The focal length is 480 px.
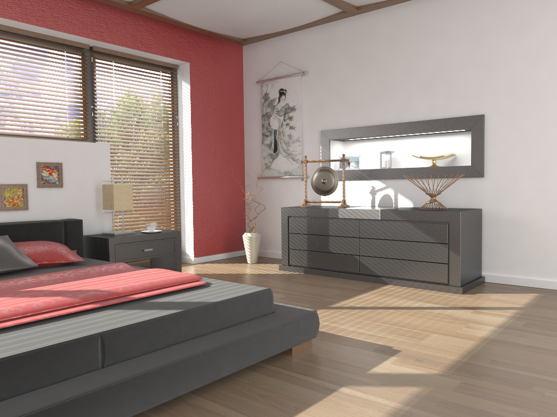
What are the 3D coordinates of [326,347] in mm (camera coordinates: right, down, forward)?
(241, 696, 2417)

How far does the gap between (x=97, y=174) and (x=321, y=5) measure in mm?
2419

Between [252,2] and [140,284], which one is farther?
[252,2]

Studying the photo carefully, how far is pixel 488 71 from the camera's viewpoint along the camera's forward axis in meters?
3.89

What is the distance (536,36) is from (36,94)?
4.02 metres

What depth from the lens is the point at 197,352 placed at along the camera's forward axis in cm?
182

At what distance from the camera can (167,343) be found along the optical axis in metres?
1.90

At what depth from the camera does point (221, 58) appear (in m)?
5.35

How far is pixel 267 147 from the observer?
5.40m

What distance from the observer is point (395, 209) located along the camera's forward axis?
390 centimetres

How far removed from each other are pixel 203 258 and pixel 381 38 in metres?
2.84

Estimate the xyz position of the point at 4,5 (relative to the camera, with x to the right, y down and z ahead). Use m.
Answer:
(-2.06, -1.53, 3.62)

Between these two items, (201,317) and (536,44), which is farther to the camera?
(536,44)

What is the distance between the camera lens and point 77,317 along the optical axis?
1.88m

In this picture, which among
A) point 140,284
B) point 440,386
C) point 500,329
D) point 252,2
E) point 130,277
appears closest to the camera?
point 440,386

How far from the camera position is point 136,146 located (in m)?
4.73

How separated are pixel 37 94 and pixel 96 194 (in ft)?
3.18

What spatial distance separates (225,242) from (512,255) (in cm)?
294

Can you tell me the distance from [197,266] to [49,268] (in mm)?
1966

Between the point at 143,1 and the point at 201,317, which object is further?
the point at 143,1

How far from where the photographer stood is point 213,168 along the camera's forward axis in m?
5.29

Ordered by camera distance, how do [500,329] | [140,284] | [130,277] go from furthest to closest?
[500,329] → [130,277] → [140,284]

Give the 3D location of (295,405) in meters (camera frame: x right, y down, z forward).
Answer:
(0.06, 0.73, 1.78)
